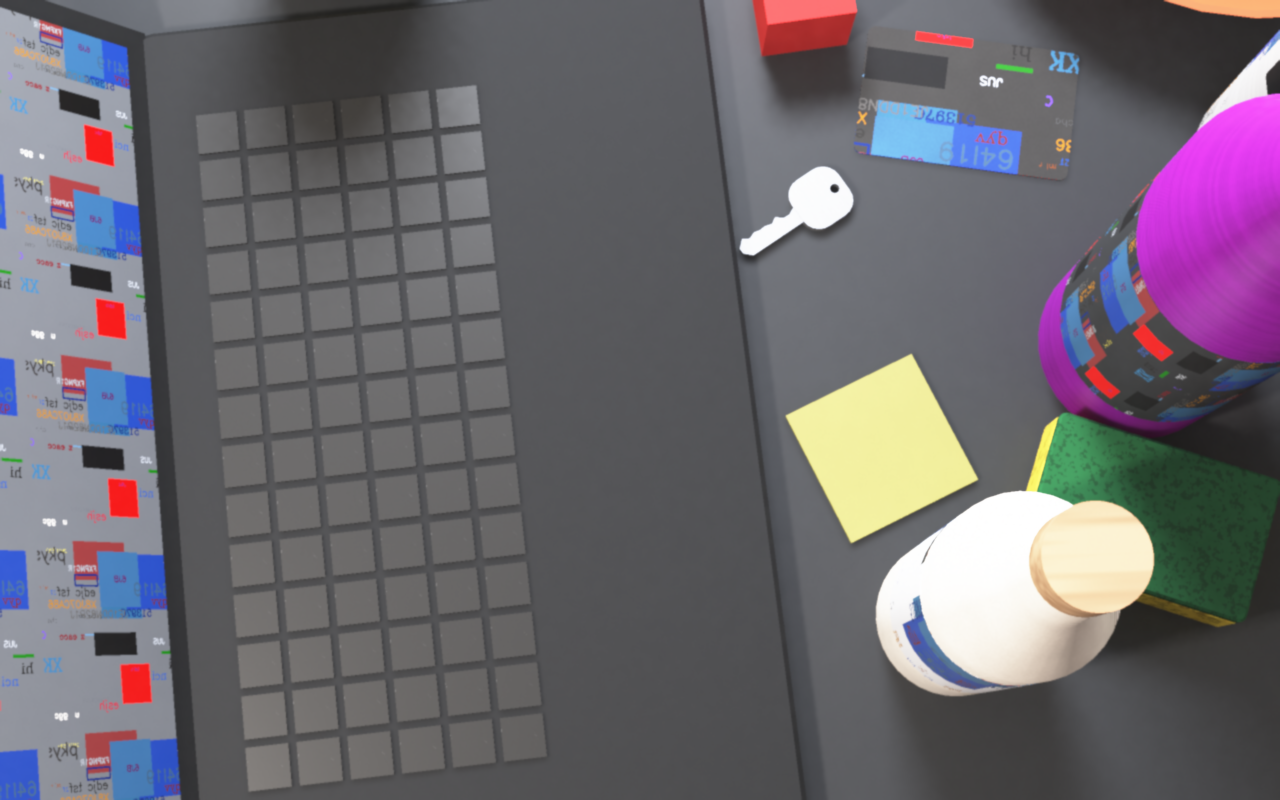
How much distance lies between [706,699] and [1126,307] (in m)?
0.215

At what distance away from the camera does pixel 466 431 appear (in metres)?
0.745

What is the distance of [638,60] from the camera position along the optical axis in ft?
2.534

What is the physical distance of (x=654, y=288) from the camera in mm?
756

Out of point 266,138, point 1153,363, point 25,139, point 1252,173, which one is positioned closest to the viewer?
point 1252,173

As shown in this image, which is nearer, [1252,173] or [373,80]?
[1252,173]

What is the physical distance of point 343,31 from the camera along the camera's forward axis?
774 millimetres

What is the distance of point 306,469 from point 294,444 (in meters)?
0.011

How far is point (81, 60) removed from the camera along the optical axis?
0.741 m

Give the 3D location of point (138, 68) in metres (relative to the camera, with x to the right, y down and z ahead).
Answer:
(-0.198, -0.131, 0.767)

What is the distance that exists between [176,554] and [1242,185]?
40.9cm

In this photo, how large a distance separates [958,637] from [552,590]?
187mm

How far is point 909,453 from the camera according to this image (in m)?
0.755

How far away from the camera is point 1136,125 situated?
78.1 cm

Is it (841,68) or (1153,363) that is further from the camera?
(841,68)

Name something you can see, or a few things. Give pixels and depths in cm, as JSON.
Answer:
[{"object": "card", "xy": [967, 103], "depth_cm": 78.2}, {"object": "laptop", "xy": [380, 413], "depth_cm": 74.5}]

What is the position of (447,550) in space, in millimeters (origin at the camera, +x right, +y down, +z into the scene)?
(-73, 57, 736)

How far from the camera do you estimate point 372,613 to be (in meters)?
0.731
